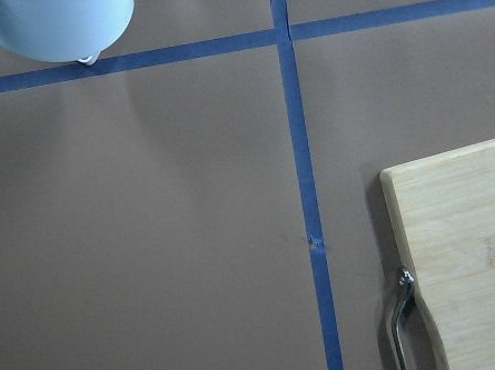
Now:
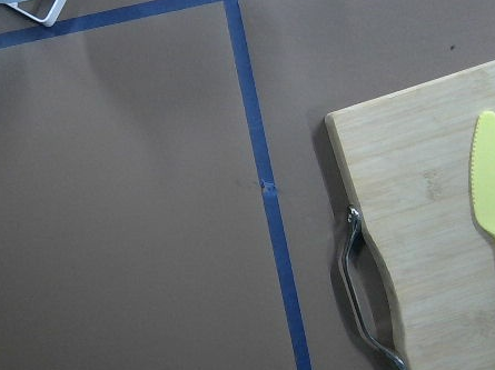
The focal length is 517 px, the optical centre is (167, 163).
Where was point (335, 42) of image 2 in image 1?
[394, 93]
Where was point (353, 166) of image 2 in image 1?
[410, 228]
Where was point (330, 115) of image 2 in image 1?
[387, 172]
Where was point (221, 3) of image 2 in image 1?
[275, 47]
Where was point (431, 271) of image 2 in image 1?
[485, 341]
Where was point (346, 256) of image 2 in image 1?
[396, 319]
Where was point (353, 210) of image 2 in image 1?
[406, 273]
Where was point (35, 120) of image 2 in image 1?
[71, 164]
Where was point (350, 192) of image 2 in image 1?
[405, 255]
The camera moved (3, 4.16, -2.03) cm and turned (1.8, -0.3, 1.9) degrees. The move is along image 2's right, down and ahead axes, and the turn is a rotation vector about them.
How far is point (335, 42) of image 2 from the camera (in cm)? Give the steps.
In image 1: (394, 93)
Lens distortion: small
Corrected for the turn = (394, 93) rotated by (-1.8, 0.3, -1.9) degrees = (394, 102)
Shift in y = 102 − 42 = 60 px
Pixels from centre = 102 − 163 = -61 px
Depth = (focal length × move down − pixels from centre × move ahead) ÷ shift = (517 × 4.16 − (-61) × (-2.03)) ÷ 60 = (2150.72 − 123.83) ÷ 60 = 2026.89 ÷ 60 = 33.8 cm
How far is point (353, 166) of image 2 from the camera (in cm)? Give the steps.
In image 1: (410, 228)
Lens distortion: small
Corrected for the turn = (410, 228) rotated by (-1.8, 0.3, -1.9) degrees = (417, 237)
Shift in y = 237 − 166 = 71 px
Pixels from centre = 237 − 163 = 74 px
Depth = (focal length × move down − pixels from centre × move ahead) ÷ shift = (517 × 4.16 − 74 × (-2.03)) ÷ 71 = (2150.72 − (-150.22)) ÷ 71 = 2300.94 ÷ 71 = 32.4 cm
